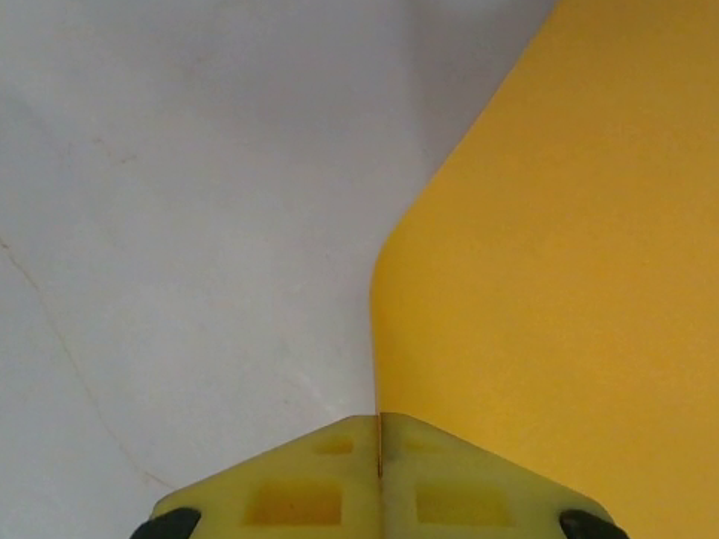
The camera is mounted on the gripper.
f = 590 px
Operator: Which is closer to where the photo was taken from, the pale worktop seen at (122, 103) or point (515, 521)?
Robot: Pretty sure it's point (515, 521).
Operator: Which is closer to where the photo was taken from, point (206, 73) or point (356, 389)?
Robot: Pretty sure it's point (356, 389).
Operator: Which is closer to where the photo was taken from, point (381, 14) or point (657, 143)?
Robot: Pretty sure it's point (657, 143).
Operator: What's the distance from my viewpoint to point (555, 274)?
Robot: About 0.117 metres from the camera.
